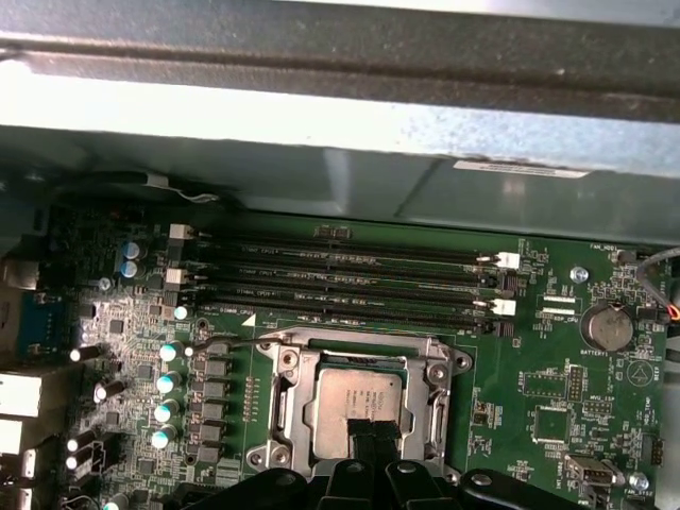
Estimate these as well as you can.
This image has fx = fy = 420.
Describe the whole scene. A green circuit board sits inside a grey metal case, with a silvery processor in a metal socket frame near the middle. Long dark memory slots run above the socket, and a round coin battery is on the right. Black gripper fingers reach in from the bottom edge.
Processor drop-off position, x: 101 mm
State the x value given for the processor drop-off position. 101 mm
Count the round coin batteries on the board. One coin battery.
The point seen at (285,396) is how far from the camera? 19.7 cm
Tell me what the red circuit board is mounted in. The circuit board is green, not red, and it is mounted in a grey metal case.
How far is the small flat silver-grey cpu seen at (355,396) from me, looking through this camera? 19.2 cm
